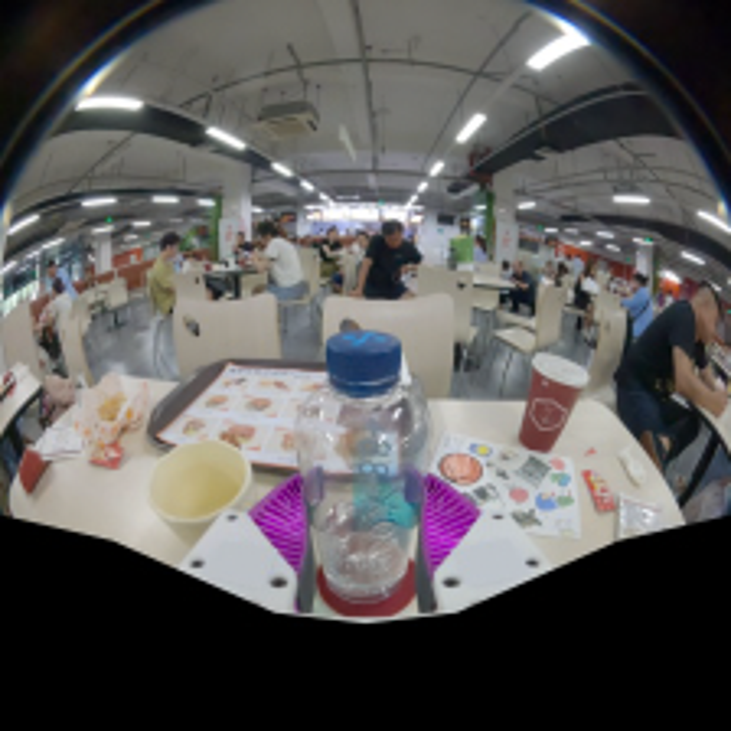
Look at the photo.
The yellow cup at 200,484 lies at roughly 0.21 m from the camera.
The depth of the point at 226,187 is 5.36 m.
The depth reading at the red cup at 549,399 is 0.31 m.
